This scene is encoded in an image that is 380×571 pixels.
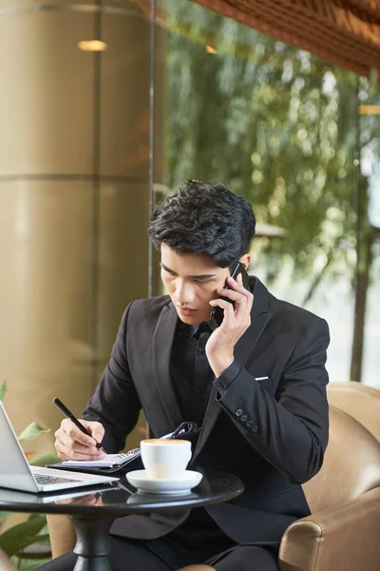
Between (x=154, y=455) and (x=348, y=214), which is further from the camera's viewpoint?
(x=348, y=214)

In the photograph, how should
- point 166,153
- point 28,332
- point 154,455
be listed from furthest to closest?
point 166,153 → point 28,332 → point 154,455

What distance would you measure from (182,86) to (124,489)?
14.6 ft

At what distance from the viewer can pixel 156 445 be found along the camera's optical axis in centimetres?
254

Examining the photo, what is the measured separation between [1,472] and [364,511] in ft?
3.59

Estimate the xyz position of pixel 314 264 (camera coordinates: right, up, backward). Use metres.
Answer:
(0.66, 0.11, -7.09)

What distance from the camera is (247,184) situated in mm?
7243

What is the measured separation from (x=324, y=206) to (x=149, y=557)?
4124mm

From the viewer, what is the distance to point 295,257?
713 centimetres

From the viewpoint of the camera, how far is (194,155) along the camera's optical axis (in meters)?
7.06

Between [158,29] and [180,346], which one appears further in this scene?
[158,29]

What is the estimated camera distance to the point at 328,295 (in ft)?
22.9

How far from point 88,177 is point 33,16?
2.04 feet

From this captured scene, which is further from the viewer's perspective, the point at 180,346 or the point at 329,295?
the point at 329,295

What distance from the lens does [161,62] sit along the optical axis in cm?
535

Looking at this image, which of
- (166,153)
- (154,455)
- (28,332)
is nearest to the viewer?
(154,455)

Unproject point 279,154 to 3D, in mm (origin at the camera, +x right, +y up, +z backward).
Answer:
(481, 700, -7193)

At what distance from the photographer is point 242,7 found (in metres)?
4.99

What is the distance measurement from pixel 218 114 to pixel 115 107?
2.14 m

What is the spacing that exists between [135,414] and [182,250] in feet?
2.29

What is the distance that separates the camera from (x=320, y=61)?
6.87m

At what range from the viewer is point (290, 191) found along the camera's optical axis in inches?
286

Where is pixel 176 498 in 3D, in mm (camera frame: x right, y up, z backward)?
(-25, -393, -2480)
